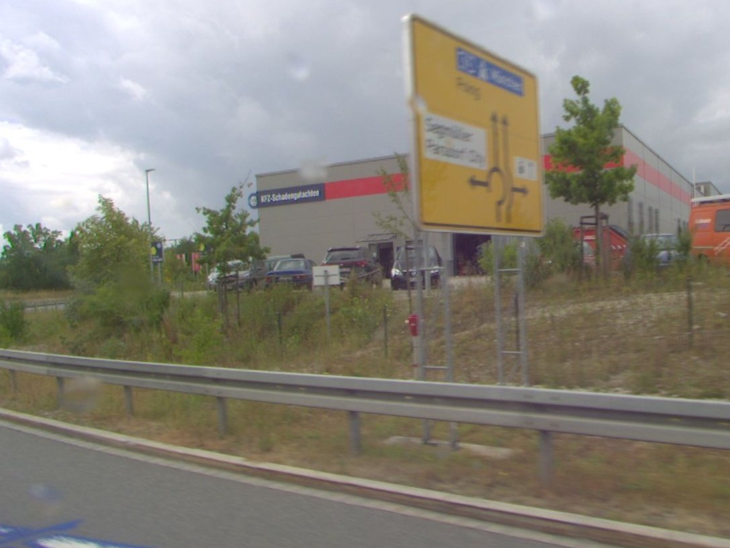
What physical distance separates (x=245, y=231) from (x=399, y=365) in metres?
11.4

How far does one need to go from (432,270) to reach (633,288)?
8.92 m

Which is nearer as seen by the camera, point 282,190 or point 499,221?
point 499,221

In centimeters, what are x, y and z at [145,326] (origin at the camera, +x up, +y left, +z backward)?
(-184, 767, -2498)

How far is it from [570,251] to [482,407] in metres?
11.8

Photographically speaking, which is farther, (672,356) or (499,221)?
(672,356)

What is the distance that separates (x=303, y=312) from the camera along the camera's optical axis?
2144 cm

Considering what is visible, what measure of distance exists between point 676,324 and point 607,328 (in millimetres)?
1259

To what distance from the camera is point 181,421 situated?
26.2 feet

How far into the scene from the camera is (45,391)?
10828 millimetres

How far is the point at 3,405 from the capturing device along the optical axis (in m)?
10.3

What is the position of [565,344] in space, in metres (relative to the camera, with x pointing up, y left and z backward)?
(-1.20, -3.58, -11.30)

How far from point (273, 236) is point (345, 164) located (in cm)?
715

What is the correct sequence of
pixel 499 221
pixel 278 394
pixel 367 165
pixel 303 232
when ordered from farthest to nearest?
pixel 303 232, pixel 367 165, pixel 499 221, pixel 278 394

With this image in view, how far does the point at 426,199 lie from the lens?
6383 millimetres

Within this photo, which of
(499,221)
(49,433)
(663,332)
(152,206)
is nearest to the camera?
(499,221)

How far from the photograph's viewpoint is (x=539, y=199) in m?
8.16

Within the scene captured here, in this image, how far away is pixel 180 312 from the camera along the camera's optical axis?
83.2 feet

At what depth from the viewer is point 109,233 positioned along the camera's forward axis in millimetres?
31554

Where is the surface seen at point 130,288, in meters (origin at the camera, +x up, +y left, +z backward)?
(-0.58, 9.43, -28.93)

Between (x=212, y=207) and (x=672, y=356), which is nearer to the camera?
(x=672, y=356)

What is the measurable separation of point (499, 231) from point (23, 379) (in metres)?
9.61

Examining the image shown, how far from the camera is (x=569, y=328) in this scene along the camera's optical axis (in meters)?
11.7
